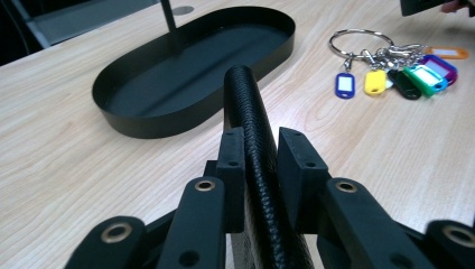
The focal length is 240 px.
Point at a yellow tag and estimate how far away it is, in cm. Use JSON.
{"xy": [374, 81], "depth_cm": 28.3}
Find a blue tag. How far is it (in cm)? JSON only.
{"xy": [345, 79], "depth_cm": 29.4}
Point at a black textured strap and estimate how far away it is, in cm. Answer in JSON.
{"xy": [278, 250], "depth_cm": 7.6}
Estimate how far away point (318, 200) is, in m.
0.075
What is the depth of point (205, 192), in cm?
6.6
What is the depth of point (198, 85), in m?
0.313
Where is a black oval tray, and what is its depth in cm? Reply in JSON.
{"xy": [157, 89], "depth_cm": 31.5}
